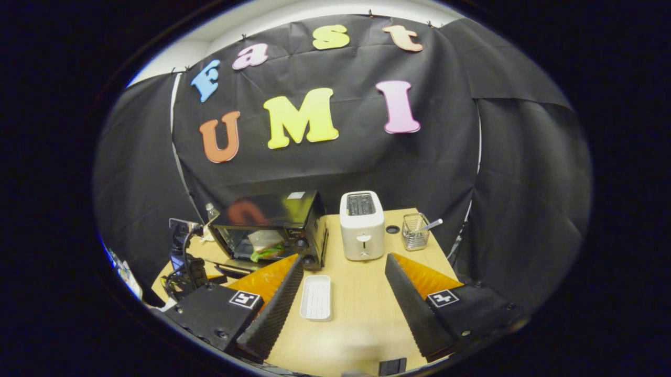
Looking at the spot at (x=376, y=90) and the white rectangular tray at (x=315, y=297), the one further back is the spot at (x=376, y=90).
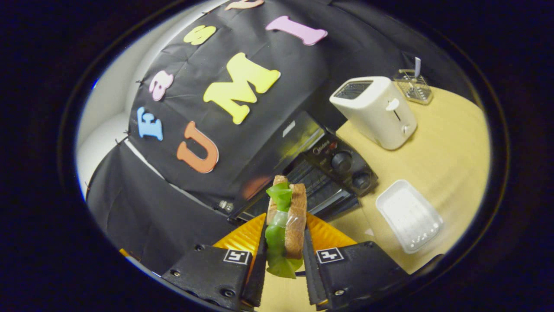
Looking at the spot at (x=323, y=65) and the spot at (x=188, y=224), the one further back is the spot at (x=188, y=224).
